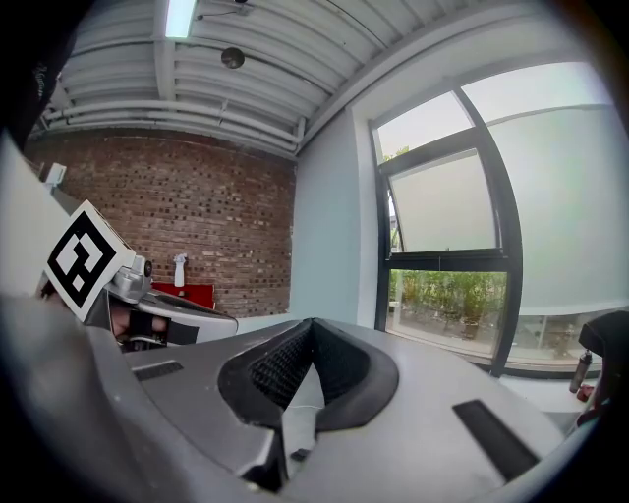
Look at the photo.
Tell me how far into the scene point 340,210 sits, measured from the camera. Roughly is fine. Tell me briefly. 122cm or so.
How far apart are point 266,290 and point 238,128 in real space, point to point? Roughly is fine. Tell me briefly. Just about 194cm.
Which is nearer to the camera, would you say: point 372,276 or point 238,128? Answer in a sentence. The closer one is point 372,276.
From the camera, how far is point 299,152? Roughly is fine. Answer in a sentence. I'd estimate 206cm.
